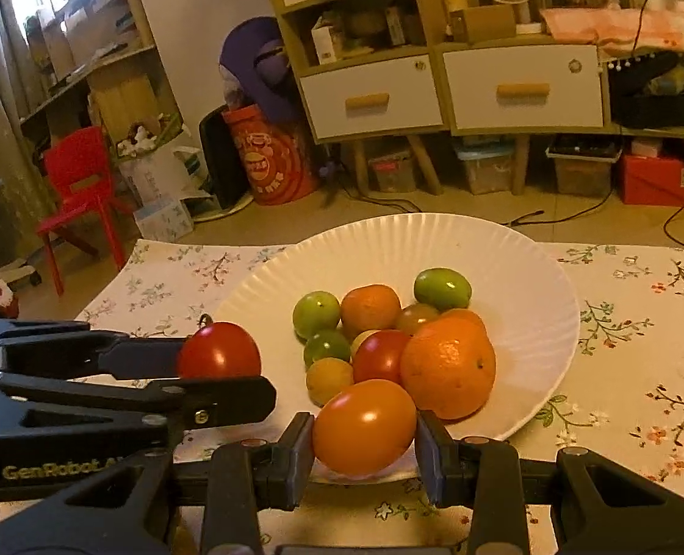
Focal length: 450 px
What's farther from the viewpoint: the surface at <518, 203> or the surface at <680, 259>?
The surface at <518, 203> is the more distant one.
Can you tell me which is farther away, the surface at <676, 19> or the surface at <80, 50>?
That's the surface at <80, 50>.
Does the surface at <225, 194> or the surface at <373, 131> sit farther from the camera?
The surface at <225, 194> is farther.
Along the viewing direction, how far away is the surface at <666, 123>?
0.762 m from the camera.
